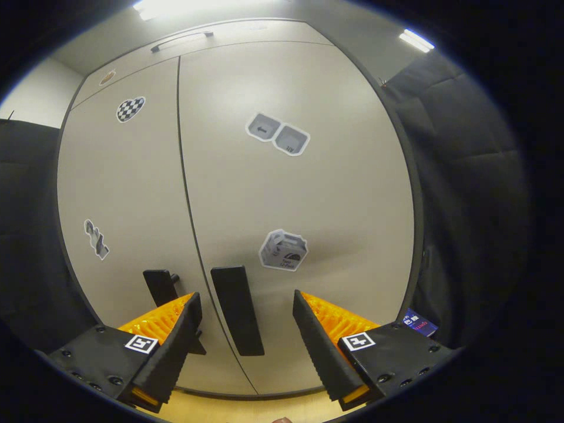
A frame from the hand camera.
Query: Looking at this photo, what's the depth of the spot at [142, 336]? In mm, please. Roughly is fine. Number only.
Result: 53
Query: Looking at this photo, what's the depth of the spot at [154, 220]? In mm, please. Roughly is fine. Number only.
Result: 168
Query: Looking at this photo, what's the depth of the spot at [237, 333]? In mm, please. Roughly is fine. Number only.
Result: 154
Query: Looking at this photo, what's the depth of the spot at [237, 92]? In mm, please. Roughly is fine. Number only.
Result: 170
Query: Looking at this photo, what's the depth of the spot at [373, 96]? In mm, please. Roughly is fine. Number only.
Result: 187
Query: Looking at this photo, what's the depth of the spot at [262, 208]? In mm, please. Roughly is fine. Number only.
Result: 181
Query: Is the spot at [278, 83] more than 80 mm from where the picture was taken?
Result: Yes
